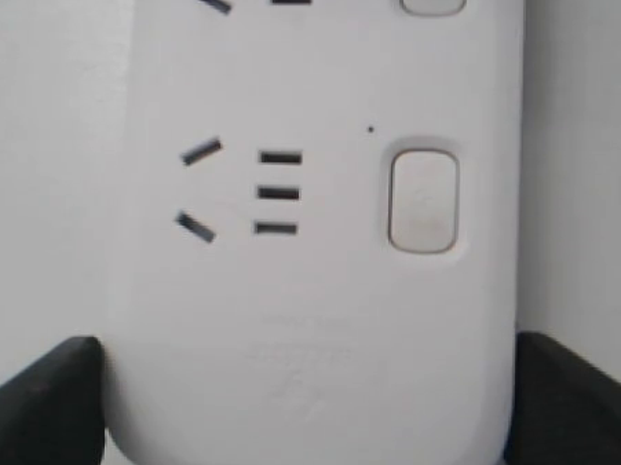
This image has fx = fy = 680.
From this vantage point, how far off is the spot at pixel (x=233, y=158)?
Roughly 4.6 inches.
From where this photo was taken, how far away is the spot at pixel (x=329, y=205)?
Roughly 4.5 inches.
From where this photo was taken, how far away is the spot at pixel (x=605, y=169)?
Roughly 5.5 inches.
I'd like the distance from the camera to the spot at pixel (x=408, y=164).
Roughly 4.5 inches.
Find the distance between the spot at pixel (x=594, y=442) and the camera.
Roughly 3.2 inches.
